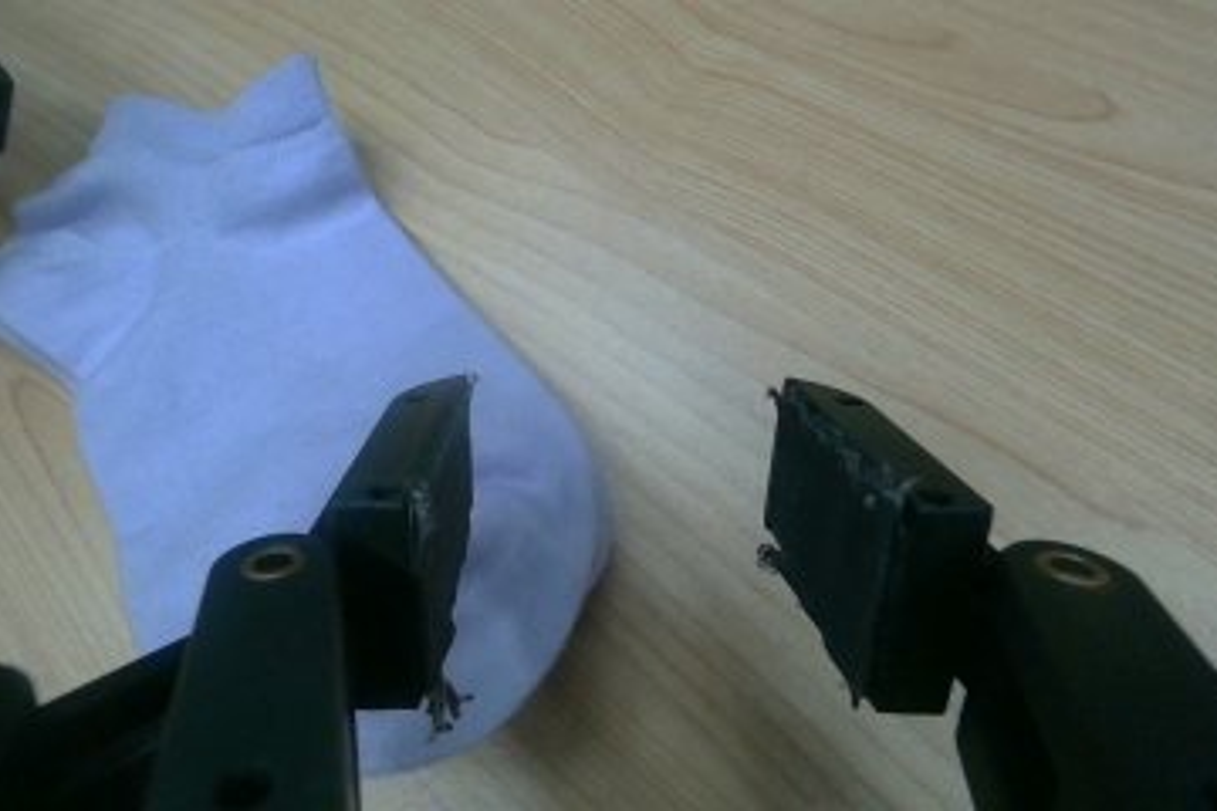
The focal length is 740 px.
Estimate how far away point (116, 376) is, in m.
0.17
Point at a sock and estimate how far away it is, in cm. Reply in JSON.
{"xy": [258, 373], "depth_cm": 16.6}
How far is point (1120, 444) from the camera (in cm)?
14.1
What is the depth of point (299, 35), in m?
0.22
